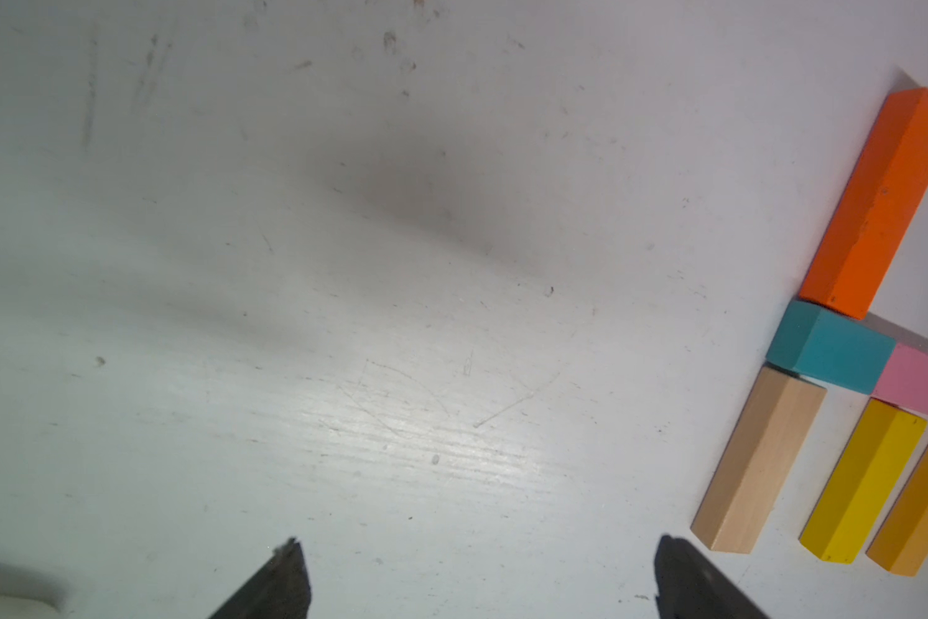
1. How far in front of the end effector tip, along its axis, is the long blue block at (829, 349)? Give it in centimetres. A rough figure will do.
It's 10 cm.
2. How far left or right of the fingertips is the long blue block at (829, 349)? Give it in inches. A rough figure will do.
Roughly 6 in right.
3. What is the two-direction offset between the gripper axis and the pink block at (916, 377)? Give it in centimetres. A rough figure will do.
Go 22 cm right and 3 cm down.
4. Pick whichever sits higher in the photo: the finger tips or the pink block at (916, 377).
The pink block at (916, 377) is higher in the photo.
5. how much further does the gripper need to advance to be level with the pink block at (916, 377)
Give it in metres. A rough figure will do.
That'd be 0.12 m.
